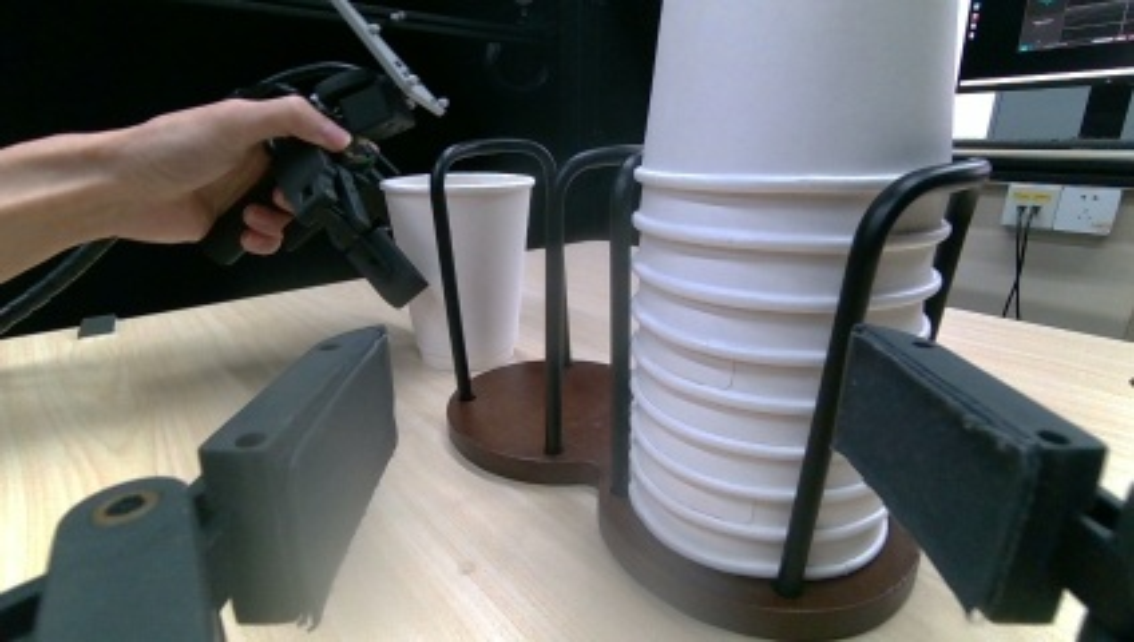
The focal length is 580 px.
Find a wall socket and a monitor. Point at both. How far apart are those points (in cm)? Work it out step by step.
Wall socket: at (1089, 204), depth ≈ 112.9 cm
Monitor: at (1041, 44), depth ≈ 141.8 cm
Difference across the image ≈ 47.4 cm
Depth difference = 141.8 − 112.9 = 28.9 cm
Straight-line distance = √(difference across the image² + depth difference²) = √(47.4² + 28.9²) = 55.5 cm
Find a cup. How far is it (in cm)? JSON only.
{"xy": [485, 193], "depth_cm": 30.8}
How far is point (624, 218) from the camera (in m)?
0.183
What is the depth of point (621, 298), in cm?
19.0
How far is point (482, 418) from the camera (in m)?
0.263
